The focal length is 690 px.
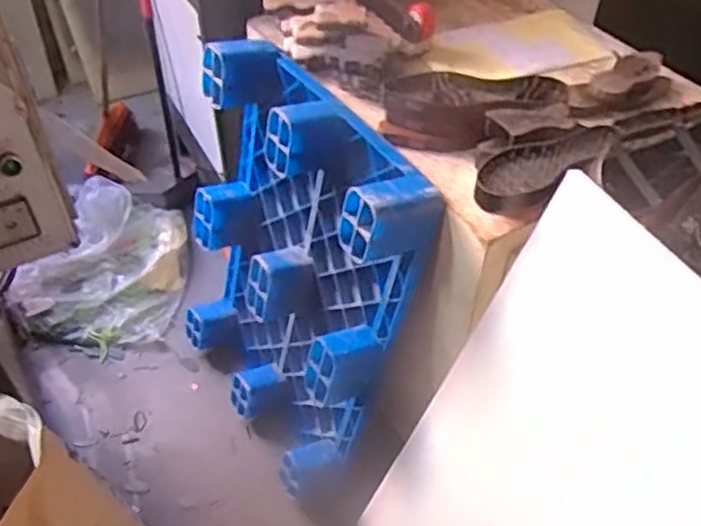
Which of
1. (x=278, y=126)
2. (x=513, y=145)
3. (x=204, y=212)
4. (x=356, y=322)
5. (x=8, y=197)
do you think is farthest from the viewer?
(x=204, y=212)

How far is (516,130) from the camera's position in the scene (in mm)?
1113

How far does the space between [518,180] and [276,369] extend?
2.754 ft

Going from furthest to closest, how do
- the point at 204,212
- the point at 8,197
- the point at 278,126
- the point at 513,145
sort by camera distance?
the point at 204,212, the point at 278,126, the point at 513,145, the point at 8,197

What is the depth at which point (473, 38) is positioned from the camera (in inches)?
57.29

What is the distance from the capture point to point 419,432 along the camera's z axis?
4.216 ft

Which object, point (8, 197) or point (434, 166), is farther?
point (434, 166)

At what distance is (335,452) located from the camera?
147.7 cm

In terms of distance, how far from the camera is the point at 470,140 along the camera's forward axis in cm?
121.1

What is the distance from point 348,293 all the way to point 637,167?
0.58 m

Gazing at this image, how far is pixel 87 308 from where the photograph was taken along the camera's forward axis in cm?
191.9

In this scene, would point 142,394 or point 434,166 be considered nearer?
point 434,166

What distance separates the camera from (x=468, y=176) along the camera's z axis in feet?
3.73

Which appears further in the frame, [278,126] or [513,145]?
[278,126]

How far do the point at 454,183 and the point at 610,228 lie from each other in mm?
277

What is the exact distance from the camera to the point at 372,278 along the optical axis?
4.238 feet

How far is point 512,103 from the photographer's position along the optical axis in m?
1.19

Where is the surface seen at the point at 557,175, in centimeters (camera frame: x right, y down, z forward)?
(30.3, -12.1, 104.4)

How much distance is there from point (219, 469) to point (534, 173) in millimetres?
1014

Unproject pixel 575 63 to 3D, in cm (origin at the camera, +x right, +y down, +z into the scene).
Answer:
(42.7, -37.0, 138.3)

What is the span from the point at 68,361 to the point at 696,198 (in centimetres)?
154.9

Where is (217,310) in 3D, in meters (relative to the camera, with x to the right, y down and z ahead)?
(-0.352, 0.134, 1.785)

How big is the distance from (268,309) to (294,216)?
0.21 m
